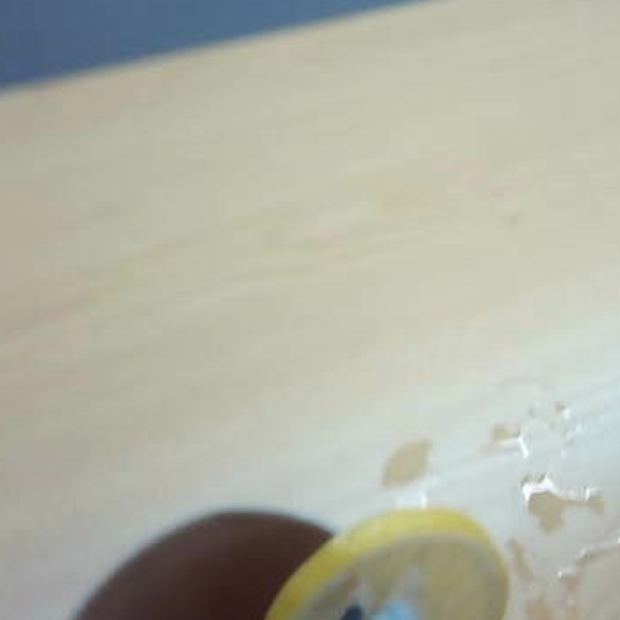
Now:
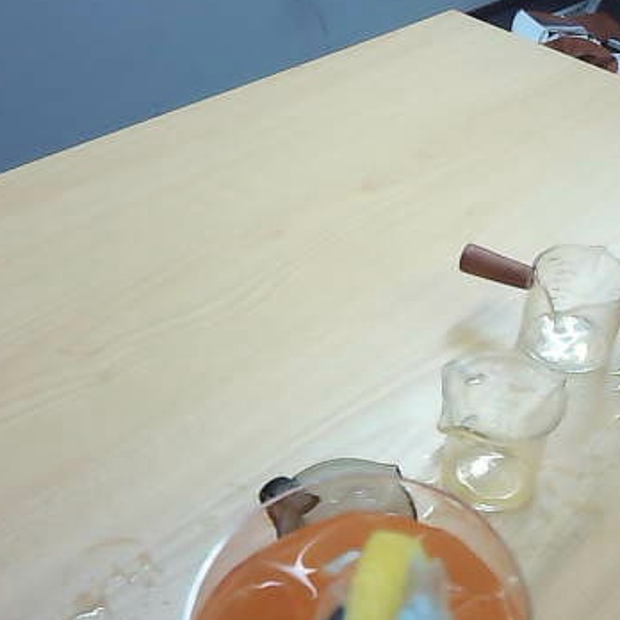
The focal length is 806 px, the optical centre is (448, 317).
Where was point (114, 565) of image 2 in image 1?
[528, 409]
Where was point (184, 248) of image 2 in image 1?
[587, 103]
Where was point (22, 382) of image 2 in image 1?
[431, 205]
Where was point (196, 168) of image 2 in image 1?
[598, 23]
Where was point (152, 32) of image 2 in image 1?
out of view
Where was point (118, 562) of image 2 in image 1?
[532, 406]
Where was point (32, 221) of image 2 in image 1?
[437, 51]
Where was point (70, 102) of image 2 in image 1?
out of view
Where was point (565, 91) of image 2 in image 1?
out of view
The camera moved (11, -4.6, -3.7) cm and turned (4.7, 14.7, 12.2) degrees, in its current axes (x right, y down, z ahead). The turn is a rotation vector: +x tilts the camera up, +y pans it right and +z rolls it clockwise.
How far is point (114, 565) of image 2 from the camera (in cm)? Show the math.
In image 1: (528, 409)
Lens distortion: small
Without the rotation = (528, 409) rotated by (-4.7, -14.7, -12.2) degrees = (346, 480)
Disparity in x = 346 - 114 = 232 px
Pixels from centre = 346 - 448 = -102 px
Depth = (focal length * move right - pixels from centre * move ahead) / disparity = (806 * 11 - (-102) * (-3.7)) / 232 = (8866 - 377.4) / 232 = 8488.6 / 232 = 36.6 cm
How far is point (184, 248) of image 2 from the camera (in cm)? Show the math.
In image 1: (587, 103)
Lens distortion: small
Without the rotation = (587, 103) rotated by (-4.7, -14.7, -12.2) degrees = (339, 171)
Disparity in x = 339 - 184 = 155 px
Pixels from centre = 339 - 448 = -109 px
Depth = (focal length * move right - pixels from centre * move ahead) / disparity = (806 * 11 - (-109) * (-3.7)) / 155 = (8866 - 403.3) / 155 = 8462.7 / 155 = 54.6 cm
